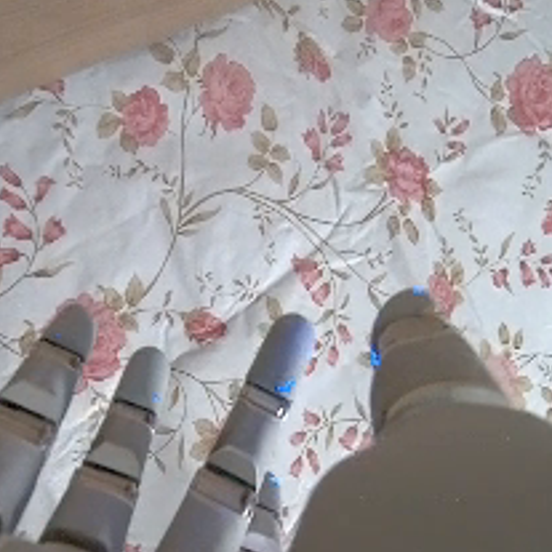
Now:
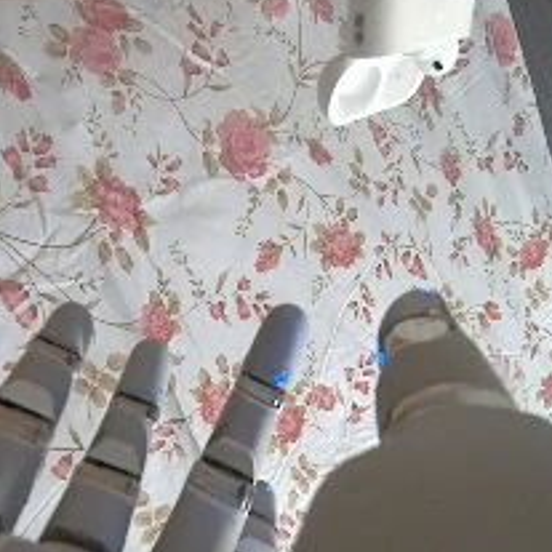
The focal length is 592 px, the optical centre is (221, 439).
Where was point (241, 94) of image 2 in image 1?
[534, 39]
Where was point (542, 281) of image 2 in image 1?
out of view
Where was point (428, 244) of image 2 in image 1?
out of view
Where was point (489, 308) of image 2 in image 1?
out of view
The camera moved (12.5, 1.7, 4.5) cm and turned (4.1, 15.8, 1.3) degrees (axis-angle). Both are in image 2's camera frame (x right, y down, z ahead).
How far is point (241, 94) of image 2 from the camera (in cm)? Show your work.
In image 1: (534, 39)
Lens distortion: small, but non-square pixels can throw off triangulation
Depth by eye: about 75.3 cm
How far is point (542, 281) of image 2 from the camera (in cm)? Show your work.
In image 1: out of view, so can't triangulate
Depth by eye: about 102.9 cm
